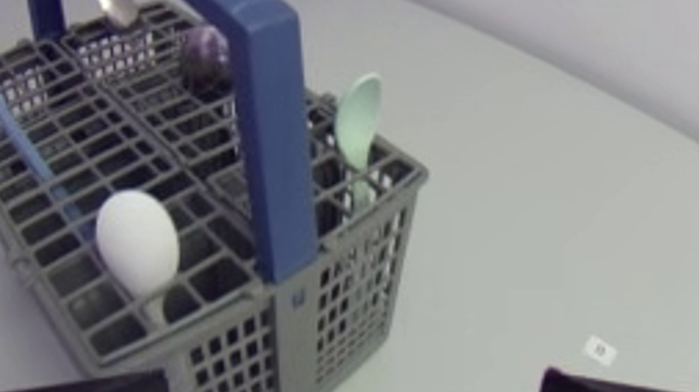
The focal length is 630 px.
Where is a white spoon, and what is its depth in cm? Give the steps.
Location: (136, 241)
Edges: (113, 193), (165, 297)
Apparent span = √((165 − 113)² + (297 − 193)²) = 116 px
Real span ≈ 3.7 cm
Depth = focal length × real span ÷ apparent span = 630 × 3.7 ÷ 116 = 20.1 cm
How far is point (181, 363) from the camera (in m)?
0.195
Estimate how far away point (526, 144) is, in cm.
46.4
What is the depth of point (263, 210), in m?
0.182
